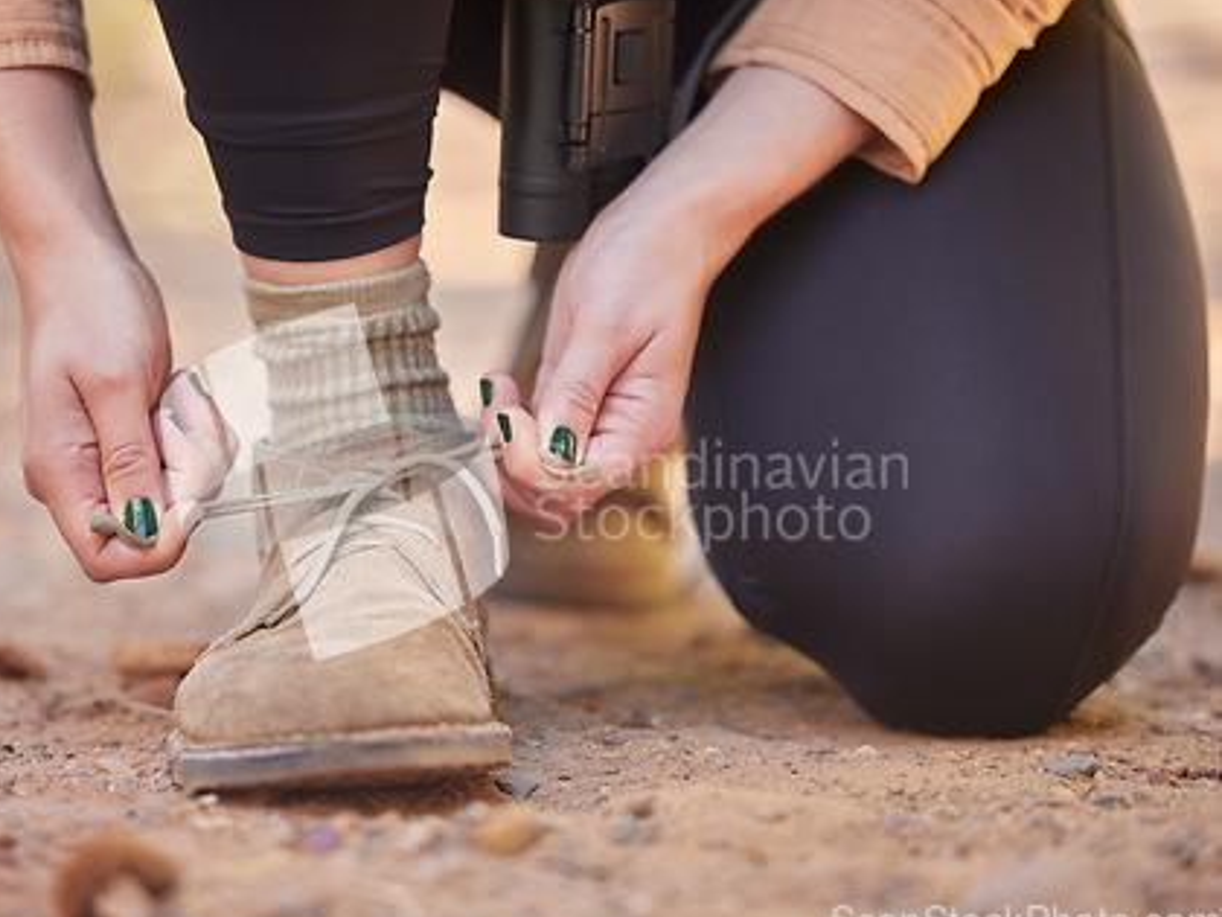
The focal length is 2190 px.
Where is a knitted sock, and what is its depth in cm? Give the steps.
Location: (350, 356)
Endpoints: (254, 342), (443, 371)
Size in the image = √((443 - 254)² + (371 - 342)²) = 191 px
True size ≈ 7.0 cm
Distance from the camera = focal length × true size / size in the image = 2190 × 7.0 / 191 = 80.3 cm
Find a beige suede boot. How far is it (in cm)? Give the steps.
Location: (353, 557)
Endpoints: (336, 778), (376, 278)
Size in the image = √((376 - 336)² + (778 - 278)²) = 502 px
True size ≈ 17.7 cm
Distance from the camera = focal length × true size / size in the image = 2190 × 17.7 / 502 = 77.2 cm
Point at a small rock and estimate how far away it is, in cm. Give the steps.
Location: (109, 880)
Endpoints: (56, 900), (167, 857)
Size in the image = √((167 - 56)² + (900 - 857)²) = 119 px
True size ≈ 3.4 cm
Distance from the camera = focal length × true size / size in the image = 2190 × 3.4 / 119 = 62.6 cm
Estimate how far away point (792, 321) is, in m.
0.886
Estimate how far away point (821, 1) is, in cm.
83.5
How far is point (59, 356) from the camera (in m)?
0.771
